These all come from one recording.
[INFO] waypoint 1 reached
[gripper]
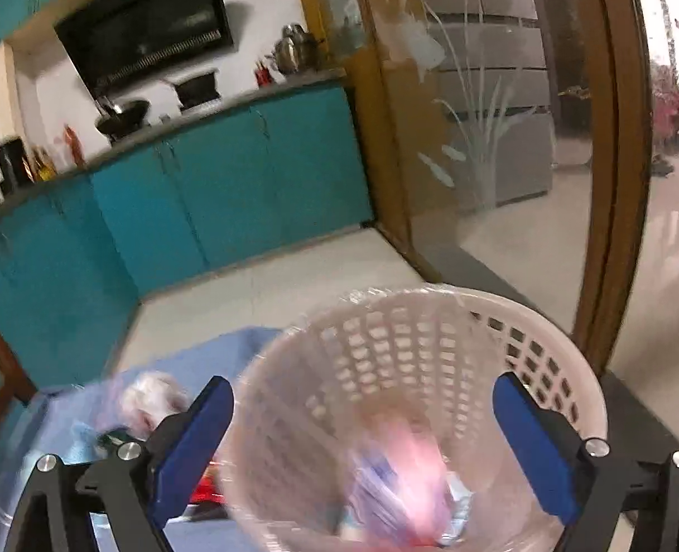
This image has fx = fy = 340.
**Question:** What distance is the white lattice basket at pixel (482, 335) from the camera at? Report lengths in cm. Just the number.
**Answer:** 30.4

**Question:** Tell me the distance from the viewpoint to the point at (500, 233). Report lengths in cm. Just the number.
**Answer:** 67.6

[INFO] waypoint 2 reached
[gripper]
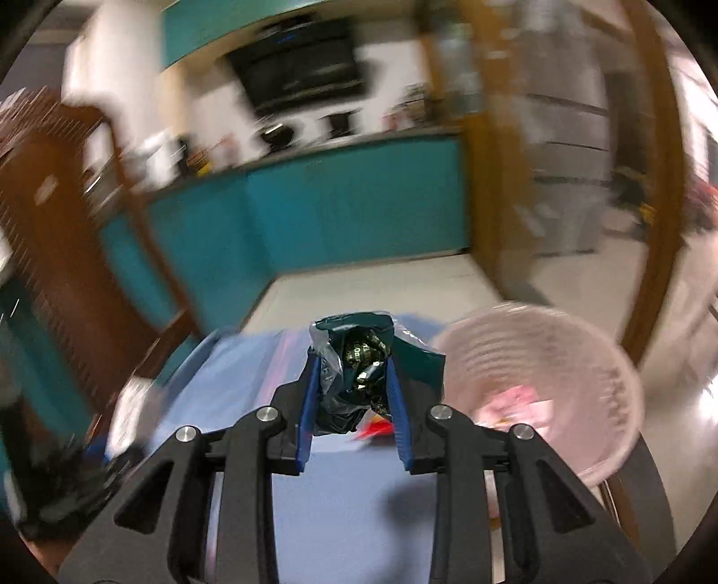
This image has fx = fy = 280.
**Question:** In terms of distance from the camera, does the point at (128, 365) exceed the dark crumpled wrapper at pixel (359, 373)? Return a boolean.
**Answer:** True

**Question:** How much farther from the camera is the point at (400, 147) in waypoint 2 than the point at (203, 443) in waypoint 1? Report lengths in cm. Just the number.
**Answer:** 128.6

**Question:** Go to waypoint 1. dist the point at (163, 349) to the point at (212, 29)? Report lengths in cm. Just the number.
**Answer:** 163.0

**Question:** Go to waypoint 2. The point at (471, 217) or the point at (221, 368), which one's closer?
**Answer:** point at (221, 368)

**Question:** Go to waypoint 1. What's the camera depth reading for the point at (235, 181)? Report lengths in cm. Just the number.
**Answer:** 146.3

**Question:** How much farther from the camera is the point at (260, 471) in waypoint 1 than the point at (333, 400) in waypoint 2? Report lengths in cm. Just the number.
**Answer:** 11.2

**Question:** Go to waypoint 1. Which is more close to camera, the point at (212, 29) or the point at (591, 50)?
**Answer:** point at (591, 50)

